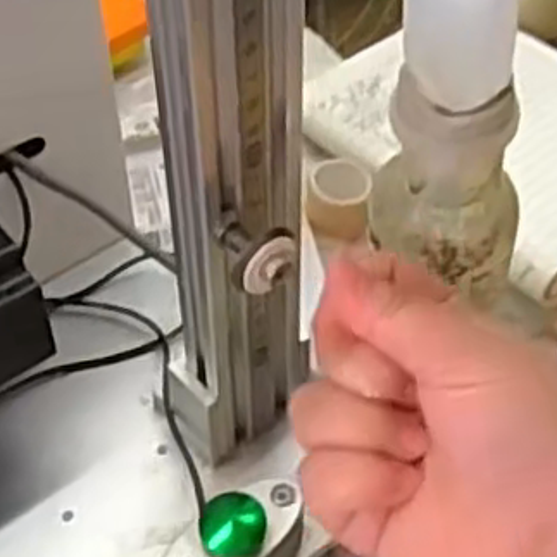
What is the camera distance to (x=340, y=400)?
12.69 inches

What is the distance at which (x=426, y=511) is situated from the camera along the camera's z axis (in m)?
0.308

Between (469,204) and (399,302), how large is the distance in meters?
0.060

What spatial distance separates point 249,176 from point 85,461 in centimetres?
16.1

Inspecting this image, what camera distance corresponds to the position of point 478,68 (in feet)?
1.009

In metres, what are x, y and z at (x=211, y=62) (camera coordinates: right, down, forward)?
(-0.018, -0.058, 0.285)

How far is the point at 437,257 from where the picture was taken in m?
0.356

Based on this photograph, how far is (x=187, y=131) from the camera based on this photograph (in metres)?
0.299

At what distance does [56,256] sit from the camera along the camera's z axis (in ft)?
1.699

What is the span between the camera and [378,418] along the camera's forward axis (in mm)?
316

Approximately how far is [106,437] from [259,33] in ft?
0.676

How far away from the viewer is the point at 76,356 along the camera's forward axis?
0.460 meters

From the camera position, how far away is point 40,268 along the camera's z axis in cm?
51.5

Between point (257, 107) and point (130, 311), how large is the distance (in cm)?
18.9

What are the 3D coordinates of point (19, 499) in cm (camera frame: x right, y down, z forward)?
(-9.8, 8.3, 42.2)

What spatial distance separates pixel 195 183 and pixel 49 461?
167mm

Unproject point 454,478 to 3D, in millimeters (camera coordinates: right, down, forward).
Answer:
(50, 56, 305)
